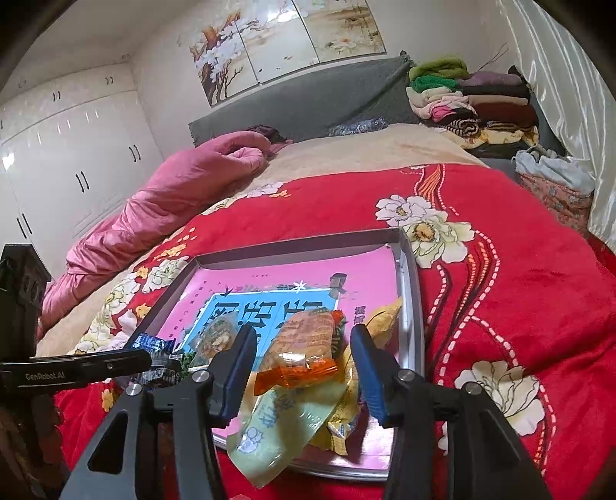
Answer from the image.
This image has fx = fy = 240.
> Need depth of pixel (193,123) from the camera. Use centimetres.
about 196.9 cm
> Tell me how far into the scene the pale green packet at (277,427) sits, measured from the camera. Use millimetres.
about 109 mm
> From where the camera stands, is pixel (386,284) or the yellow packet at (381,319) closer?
the yellow packet at (381,319)
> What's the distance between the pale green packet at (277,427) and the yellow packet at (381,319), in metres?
about 0.097 m
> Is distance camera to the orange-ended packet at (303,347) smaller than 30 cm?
yes
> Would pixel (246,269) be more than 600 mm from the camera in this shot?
no
